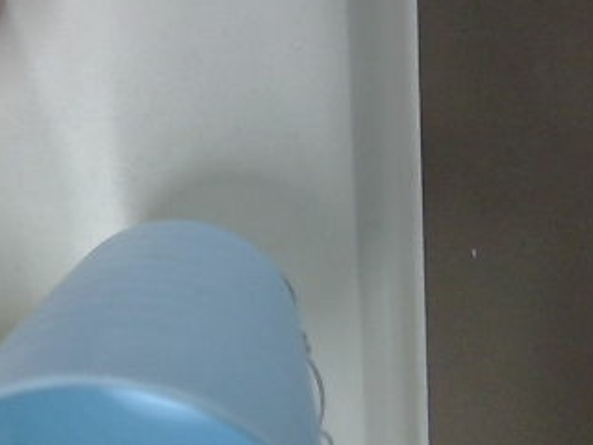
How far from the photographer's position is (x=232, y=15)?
254mm

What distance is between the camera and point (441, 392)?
279 millimetres

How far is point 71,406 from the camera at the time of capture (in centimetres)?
20.4

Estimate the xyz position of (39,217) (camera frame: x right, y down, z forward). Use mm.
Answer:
(-80, -1, 264)

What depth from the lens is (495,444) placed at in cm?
28.2

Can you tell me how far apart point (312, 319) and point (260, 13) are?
96 mm

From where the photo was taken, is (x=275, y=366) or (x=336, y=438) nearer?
(x=275, y=366)

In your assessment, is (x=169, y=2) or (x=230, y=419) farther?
(x=169, y=2)

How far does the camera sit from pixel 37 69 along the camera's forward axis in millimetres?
256

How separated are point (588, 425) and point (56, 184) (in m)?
0.186

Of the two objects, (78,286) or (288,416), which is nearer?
(288,416)

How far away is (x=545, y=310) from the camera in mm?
274

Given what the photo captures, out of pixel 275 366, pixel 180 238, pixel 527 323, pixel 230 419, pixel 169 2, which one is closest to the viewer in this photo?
pixel 230 419

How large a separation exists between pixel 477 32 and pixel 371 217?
0.064 m

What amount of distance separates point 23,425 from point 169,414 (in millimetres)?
37

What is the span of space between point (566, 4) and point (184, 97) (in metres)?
0.117

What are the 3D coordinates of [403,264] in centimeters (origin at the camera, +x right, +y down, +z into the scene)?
(3.3, 1.3, 26.6)

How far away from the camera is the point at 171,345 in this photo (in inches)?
5.90

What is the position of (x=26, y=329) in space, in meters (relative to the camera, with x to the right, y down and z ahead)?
(-0.051, 0.020, 0.161)

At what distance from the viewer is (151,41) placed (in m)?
0.255

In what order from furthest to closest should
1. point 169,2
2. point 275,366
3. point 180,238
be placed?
point 169,2 > point 180,238 > point 275,366

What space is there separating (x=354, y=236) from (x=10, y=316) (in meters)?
0.112

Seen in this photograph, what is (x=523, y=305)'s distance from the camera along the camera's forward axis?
27.4 cm
